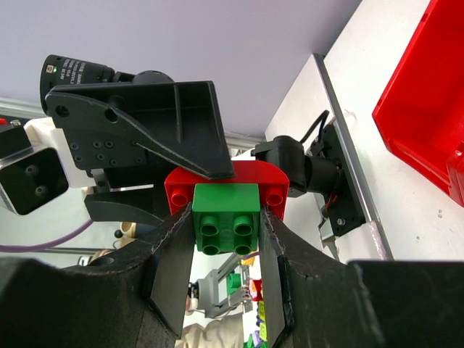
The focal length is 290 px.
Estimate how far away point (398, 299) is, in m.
0.031
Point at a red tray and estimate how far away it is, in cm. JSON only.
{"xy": [417, 114], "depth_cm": 32.8}
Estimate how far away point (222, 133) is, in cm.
15.9
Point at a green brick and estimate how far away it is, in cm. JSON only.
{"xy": [225, 208], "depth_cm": 13.0}
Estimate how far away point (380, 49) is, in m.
0.442
